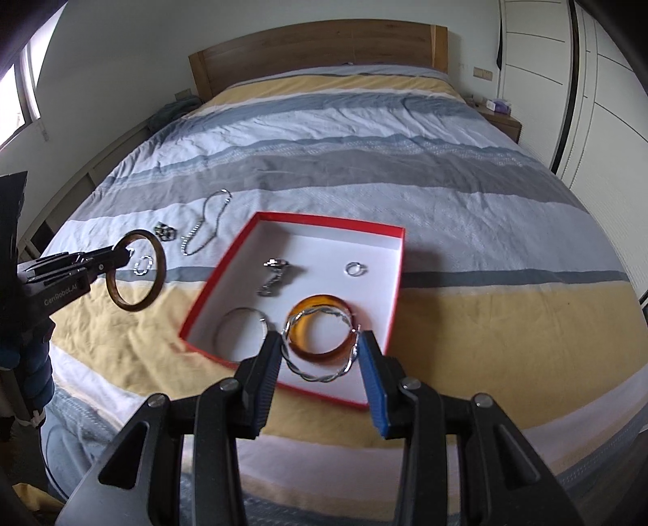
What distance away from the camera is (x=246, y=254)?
1.065ft

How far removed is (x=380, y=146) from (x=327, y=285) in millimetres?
392

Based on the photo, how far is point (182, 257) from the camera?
0.34m

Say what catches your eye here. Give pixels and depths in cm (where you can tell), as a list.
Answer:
- wooden headboard (315, 44)
- striped bed (465, 227): 31.5 cm
- twisted silver bangle (320, 374)

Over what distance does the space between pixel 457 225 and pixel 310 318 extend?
247mm

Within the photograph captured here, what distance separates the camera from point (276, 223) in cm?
34.0

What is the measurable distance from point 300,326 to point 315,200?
21.7cm

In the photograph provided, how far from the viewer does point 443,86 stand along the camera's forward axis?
953 millimetres

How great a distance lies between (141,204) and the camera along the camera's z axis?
503 mm

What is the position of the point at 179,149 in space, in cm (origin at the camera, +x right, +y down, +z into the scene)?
(-52.4, -45.6, 73.5)

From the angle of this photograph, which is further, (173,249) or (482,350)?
(173,249)

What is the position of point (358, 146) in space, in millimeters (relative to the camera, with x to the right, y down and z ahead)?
(86, -288, 513)

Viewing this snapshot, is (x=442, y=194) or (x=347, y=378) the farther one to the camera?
(x=442, y=194)

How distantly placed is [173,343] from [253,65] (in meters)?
1.85

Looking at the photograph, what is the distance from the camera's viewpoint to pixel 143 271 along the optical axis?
0.34 meters

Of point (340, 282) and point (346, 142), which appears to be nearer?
point (340, 282)

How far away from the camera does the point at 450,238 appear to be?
0.31 m

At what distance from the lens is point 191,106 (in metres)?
1.42
